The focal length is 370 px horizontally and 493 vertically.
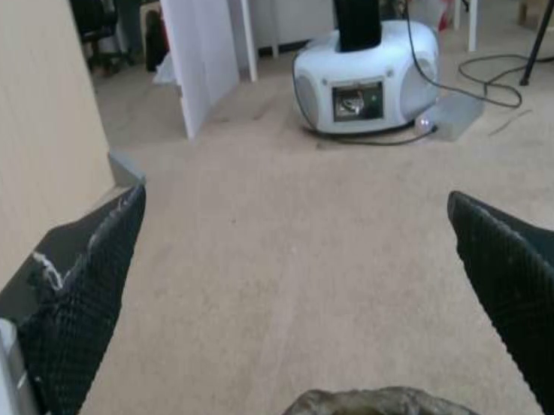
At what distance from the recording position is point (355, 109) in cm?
133.2

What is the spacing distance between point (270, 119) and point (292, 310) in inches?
42.51

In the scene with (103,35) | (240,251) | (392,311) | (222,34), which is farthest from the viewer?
(103,35)

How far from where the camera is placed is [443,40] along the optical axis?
7.381 ft

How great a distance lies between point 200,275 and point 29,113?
2.238 ft

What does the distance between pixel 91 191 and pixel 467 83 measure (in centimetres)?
157.0

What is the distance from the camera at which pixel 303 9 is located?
264.6 cm

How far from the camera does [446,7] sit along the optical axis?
240.5 cm

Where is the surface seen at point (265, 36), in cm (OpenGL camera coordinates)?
(-8.4, 96.4, -275.3)

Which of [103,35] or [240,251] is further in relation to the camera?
[103,35]

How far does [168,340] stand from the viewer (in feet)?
2.499

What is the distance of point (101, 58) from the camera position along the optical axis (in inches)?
139.85

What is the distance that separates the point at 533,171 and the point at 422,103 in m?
0.423

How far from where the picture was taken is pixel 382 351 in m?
0.658

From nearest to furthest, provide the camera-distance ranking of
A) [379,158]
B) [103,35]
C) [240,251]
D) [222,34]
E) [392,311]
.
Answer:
[392,311], [240,251], [379,158], [222,34], [103,35]

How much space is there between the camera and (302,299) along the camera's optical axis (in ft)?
2.596

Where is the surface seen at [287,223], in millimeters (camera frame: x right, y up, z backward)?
(29, -34, -1028)

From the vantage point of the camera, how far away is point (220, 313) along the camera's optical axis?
2.623 ft

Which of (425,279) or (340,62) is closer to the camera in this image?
(425,279)

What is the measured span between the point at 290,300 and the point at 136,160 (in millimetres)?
1116

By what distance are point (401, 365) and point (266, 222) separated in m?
0.514

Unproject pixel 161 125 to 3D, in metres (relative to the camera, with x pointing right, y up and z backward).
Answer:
(-0.636, 0.337, -1.988)

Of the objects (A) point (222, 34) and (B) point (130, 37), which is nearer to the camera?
(A) point (222, 34)
